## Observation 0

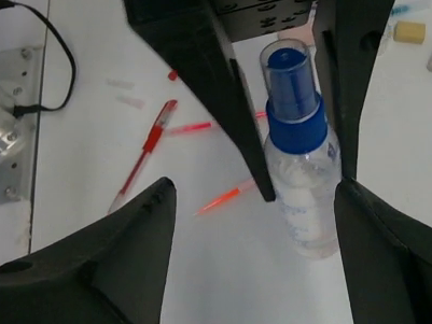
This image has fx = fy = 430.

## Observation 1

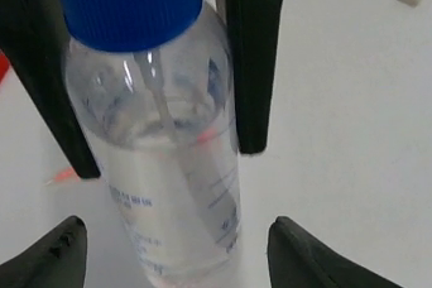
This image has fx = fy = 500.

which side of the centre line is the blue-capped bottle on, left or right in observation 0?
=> Right
